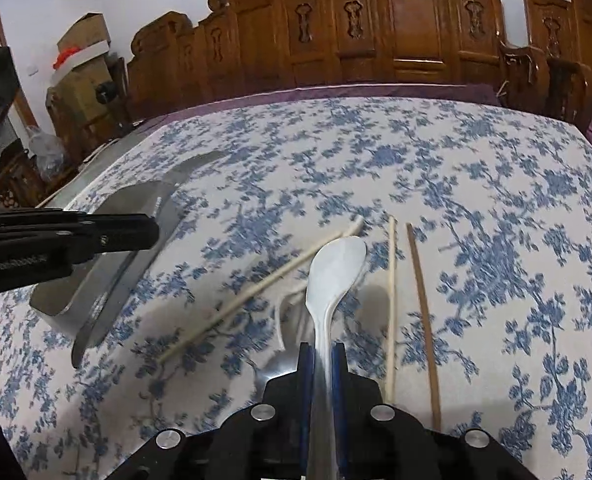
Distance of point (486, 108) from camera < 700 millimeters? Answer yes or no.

Yes

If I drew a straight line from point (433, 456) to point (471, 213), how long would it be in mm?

261 millimeters

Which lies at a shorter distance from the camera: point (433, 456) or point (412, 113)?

Point (433, 456)

